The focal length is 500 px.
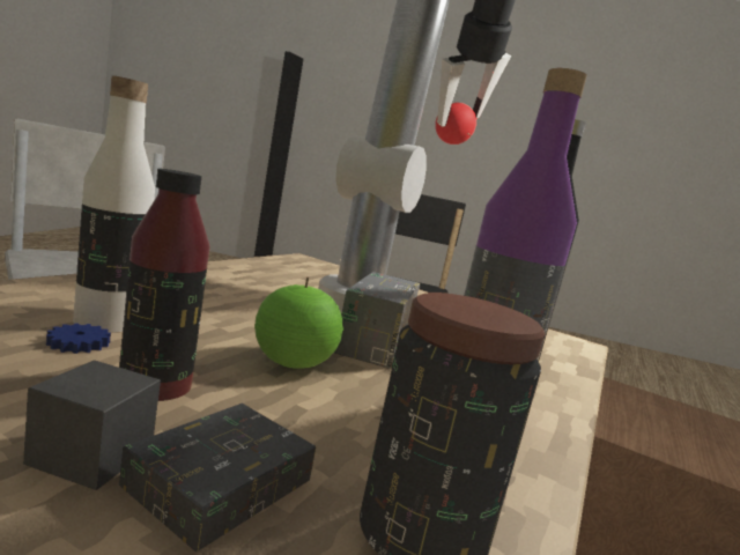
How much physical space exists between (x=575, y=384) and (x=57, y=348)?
536mm

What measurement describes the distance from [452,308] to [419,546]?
11.8cm

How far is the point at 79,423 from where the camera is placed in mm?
263

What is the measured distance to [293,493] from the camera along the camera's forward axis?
11.74 inches

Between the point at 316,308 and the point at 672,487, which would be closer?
the point at 316,308

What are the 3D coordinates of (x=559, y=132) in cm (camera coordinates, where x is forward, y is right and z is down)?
(39.6, 15.1, -11.6)

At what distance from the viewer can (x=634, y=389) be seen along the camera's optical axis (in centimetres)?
171.4

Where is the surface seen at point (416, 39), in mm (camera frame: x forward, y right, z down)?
(629, 59, -301)

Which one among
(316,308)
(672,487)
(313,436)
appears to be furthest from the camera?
(672,487)

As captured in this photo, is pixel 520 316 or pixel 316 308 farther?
pixel 316 308

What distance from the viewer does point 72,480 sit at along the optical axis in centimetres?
27.0

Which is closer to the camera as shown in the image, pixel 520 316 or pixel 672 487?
pixel 520 316

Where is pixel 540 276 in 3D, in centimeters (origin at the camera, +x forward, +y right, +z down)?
(39.8, 13.7, 0.0)

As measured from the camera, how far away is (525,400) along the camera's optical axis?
23.7 centimetres

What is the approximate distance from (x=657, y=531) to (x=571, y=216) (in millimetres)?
1223

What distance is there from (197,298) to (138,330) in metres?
0.045

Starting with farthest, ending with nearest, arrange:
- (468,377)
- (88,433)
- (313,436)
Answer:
(313,436)
(88,433)
(468,377)

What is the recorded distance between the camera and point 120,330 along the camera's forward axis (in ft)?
1.565

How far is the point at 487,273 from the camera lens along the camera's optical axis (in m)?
0.412

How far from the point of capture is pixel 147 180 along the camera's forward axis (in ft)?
1.516

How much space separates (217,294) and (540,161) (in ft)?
1.441

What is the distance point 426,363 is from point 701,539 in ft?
4.513

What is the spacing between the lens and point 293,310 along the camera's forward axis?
1.444 feet
